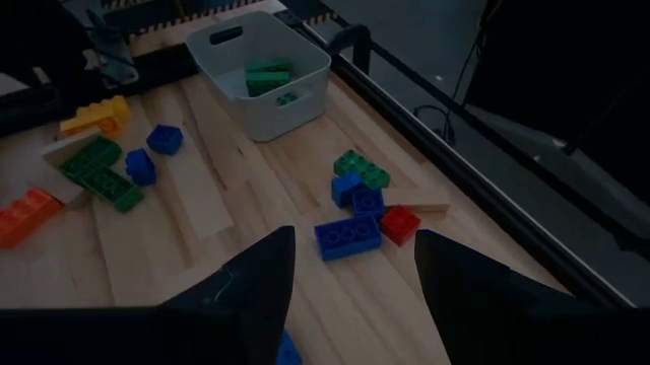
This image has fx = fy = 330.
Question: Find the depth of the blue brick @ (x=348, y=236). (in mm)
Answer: I'd estimate 342 millimeters.

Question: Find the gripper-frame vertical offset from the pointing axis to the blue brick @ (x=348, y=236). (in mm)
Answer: It's 116 millimeters down.

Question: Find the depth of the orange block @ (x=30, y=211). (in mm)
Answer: I'd estimate 364 millimeters.

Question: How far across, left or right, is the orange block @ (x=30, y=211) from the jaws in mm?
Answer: I'd say 342 millimeters left.

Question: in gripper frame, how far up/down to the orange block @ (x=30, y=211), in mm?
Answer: Move the gripper 101 millimeters down.

